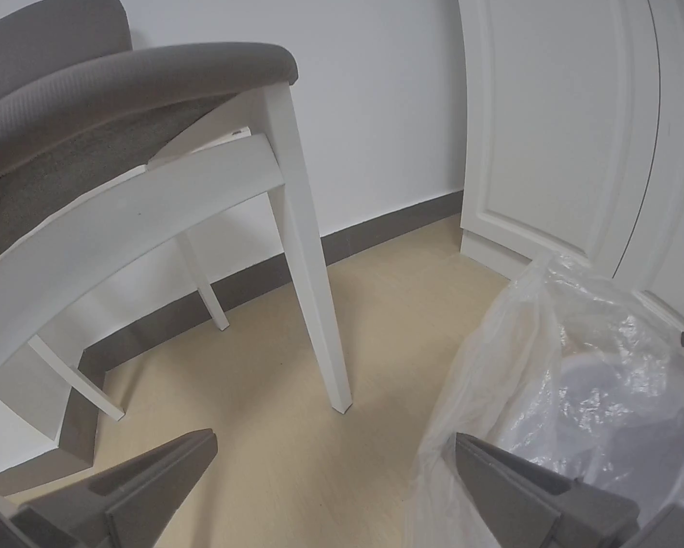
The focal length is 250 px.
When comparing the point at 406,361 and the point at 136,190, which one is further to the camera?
the point at 406,361

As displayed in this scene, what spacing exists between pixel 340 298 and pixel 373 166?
388 millimetres

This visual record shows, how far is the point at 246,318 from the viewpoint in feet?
1.938

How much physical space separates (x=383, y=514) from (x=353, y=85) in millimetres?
849

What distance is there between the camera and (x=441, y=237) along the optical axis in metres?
0.823

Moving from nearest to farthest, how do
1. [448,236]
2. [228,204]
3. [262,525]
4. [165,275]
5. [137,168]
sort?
1. [228,204]
2. [262,525]
3. [137,168]
4. [165,275]
5. [448,236]

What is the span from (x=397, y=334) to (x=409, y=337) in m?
0.025

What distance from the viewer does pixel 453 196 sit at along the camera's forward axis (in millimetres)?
928

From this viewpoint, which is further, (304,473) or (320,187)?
(320,187)

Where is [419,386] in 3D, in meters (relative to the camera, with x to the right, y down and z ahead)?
(0.135, 0.188, 0.389)

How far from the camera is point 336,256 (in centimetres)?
75.2

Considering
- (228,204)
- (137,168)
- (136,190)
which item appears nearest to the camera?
(136,190)

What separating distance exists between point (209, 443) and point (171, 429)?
1.444 feet

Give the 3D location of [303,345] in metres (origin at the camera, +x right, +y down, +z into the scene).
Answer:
(-0.079, 0.148, 0.499)

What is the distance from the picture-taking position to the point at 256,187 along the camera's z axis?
159mm

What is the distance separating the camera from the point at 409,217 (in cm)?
84.8

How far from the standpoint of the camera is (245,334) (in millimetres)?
544

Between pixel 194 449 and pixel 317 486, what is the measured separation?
30.8cm

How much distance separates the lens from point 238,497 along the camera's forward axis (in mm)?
252

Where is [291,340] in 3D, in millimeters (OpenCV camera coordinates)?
(-109, 142, 513)

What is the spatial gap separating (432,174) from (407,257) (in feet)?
1.079

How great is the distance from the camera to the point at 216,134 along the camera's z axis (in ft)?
0.624

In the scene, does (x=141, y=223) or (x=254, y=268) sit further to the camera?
(x=254, y=268)
